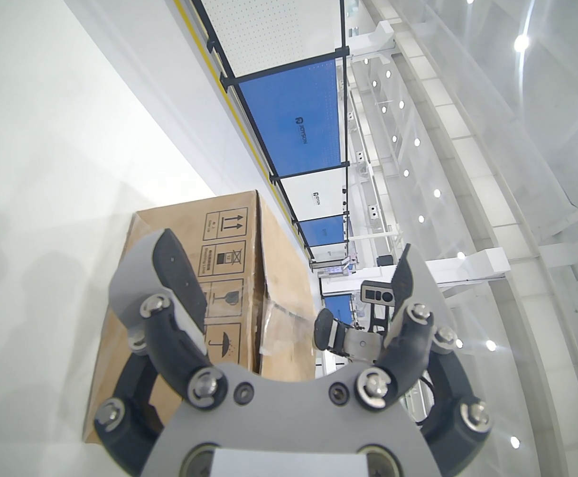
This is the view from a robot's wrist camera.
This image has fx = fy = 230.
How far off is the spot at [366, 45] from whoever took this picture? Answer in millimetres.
approx. 6248 millimetres
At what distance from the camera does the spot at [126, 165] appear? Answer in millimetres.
approx. 277 millimetres
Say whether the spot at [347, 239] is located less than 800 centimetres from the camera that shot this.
yes
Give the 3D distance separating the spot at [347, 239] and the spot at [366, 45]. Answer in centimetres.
approx. 589.3 centimetres
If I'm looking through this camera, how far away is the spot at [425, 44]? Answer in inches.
approx. 241.0 inches
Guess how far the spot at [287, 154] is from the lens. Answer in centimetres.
approx. 285.0 centimetres
